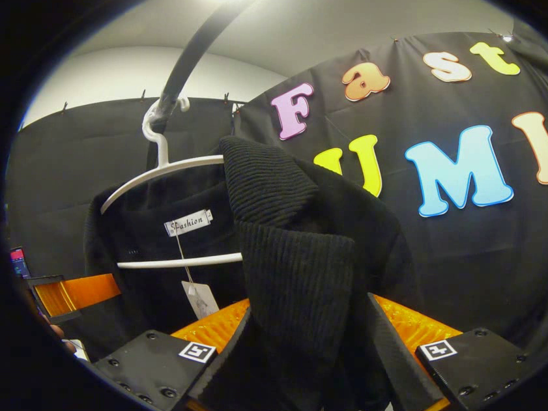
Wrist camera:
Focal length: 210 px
| lens-to-spot at (300, 113) distance | 0.978 metres |
| the spot at (150, 207) depth | 0.206 metres |
| sensor-to-spot at (141, 164) distance | 1.284 metres |
| the spot at (245, 133) distance from viewpoint | 1.191 metres |
| foreground pick, the spot at (287, 86) vs the spot at (410, 86) | The spot at (410, 86) |
| estimated depth of the spot at (212, 225) | 0.183 metres |
